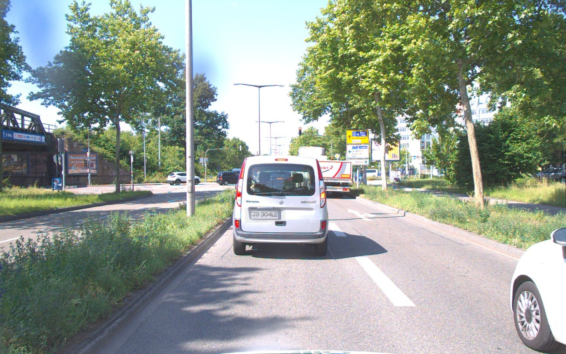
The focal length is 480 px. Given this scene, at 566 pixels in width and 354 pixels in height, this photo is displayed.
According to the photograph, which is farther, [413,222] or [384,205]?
[384,205]

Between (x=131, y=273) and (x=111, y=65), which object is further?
(x=111, y=65)

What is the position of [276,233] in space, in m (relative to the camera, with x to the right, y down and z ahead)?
(-0.19, 0.96, 8.02)

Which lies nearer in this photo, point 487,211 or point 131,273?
point 131,273

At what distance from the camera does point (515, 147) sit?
101ft

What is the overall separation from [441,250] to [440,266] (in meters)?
1.81

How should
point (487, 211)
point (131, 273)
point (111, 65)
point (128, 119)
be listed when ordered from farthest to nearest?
point (128, 119) → point (111, 65) → point (487, 211) → point (131, 273)

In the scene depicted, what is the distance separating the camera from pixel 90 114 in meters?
33.9

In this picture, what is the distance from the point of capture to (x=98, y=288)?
4796mm

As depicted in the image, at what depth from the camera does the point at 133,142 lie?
74.1 m

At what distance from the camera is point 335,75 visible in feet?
102

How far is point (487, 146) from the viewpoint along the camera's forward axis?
31.5 m

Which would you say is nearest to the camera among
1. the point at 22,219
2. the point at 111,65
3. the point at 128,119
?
the point at 22,219

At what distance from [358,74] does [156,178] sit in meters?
48.8

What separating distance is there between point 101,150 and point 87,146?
2.20 m

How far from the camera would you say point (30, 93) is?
104 ft

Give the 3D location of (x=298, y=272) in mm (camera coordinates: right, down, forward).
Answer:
(168, 1453, 7407)

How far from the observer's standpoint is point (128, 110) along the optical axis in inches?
1449

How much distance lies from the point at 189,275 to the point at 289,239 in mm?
1803

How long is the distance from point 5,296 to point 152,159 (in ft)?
249

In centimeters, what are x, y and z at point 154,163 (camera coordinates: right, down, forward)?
(-2116, -156, 7556)

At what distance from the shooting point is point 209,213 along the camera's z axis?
14.0 metres

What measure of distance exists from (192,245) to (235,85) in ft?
139
